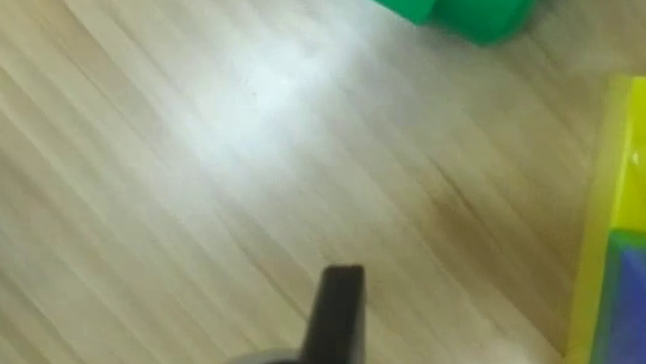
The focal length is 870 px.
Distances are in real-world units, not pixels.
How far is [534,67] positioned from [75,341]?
0.145 m

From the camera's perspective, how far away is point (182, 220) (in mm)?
240

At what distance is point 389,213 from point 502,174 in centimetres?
3.1

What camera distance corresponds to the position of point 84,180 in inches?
9.57

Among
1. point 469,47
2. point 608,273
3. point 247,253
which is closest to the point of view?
point 608,273

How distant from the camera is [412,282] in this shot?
23.1cm

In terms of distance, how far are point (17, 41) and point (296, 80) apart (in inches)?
2.86

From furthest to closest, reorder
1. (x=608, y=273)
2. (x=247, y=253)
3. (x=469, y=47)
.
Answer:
(x=247, y=253) > (x=469, y=47) > (x=608, y=273)

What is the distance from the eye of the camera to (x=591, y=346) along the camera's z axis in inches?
7.17

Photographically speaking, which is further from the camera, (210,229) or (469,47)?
(210,229)

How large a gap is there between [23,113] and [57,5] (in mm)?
30

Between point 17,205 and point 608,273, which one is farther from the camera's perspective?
point 17,205

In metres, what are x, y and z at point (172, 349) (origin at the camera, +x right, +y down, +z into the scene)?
(-0.040, 0.046, 0.247)

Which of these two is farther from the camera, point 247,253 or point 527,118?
point 247,253

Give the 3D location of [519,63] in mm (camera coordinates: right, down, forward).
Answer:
(49, -30, 216)

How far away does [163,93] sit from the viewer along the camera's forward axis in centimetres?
23.5

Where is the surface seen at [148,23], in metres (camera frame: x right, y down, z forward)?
(-0.044, -0.040, 0.232)

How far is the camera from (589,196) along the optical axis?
0.215m

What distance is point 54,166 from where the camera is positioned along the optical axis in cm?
24.4

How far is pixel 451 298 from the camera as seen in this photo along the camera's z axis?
22.9cm

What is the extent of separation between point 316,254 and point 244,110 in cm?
4.2

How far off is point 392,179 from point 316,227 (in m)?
0.024

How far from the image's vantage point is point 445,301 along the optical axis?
0.230 metres
